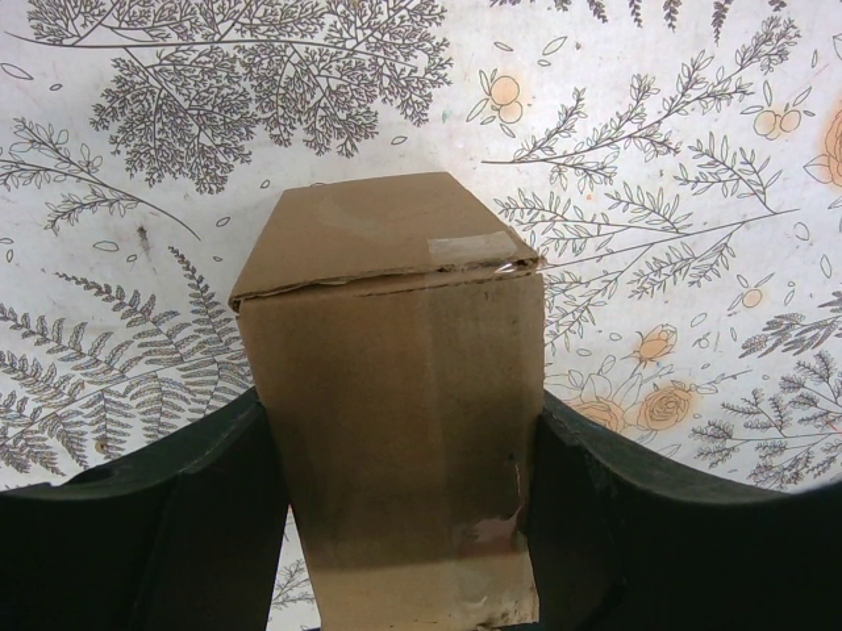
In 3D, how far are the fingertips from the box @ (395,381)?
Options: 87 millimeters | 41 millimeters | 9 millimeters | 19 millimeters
41 millimeters
